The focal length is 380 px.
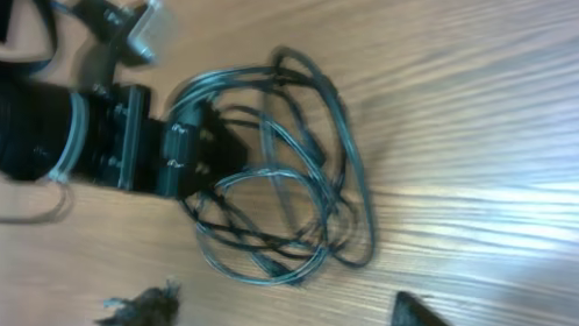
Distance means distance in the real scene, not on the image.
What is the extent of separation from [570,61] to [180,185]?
0.29 m

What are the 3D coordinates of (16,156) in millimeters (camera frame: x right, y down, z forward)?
(-144, -3, 197)

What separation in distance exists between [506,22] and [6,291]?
0.94 meters

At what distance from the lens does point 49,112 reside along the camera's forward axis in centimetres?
20.4

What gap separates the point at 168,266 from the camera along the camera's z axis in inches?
18.92

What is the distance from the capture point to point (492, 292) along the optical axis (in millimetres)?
275

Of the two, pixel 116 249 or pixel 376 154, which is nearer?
pixel 376 154

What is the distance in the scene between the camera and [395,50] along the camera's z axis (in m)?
0.36

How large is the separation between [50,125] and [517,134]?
1.031 feet

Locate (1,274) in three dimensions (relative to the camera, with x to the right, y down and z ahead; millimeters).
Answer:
(-588, 227, 754)

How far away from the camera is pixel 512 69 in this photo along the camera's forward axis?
29.7 cm

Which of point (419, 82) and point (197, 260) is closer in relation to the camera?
point (419, 82)

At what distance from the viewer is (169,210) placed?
49.9cm

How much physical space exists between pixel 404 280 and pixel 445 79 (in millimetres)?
173

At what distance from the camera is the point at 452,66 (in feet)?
1.06

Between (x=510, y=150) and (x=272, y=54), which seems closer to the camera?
(x=510, y=150)

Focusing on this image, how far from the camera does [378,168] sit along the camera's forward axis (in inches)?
13.53

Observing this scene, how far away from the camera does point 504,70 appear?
0.30 m

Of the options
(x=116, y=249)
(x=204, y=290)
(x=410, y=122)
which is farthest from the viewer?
(x=116, y=249)

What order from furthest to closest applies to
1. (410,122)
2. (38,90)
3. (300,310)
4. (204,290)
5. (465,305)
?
(204,290), (300,310), (410,122), (465,305), (38,90)

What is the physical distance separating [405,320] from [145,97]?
19.9 centimetres

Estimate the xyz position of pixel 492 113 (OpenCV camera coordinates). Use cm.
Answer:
(16.0, -3.9, 29.9)

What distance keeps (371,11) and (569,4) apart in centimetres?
16.3
